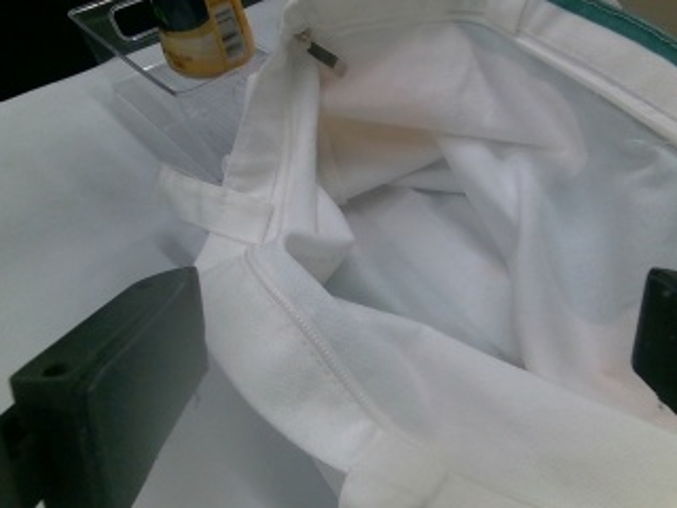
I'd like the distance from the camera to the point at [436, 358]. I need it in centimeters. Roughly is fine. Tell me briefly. Estimated at 18 cm.
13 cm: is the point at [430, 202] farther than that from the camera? Yes.
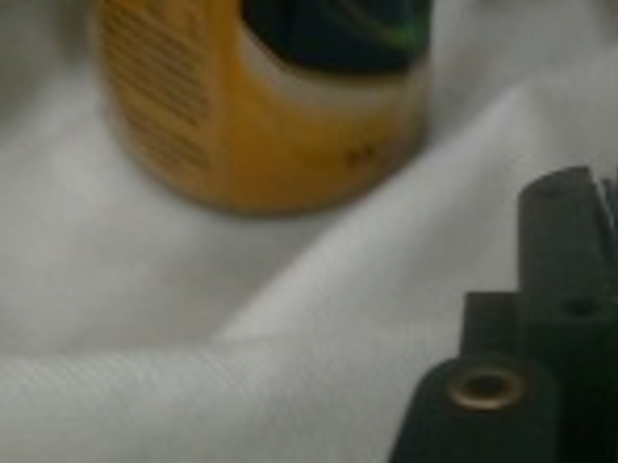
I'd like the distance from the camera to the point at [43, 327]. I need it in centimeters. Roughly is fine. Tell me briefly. Estimated at 16 cm.
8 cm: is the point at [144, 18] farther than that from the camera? Yes.
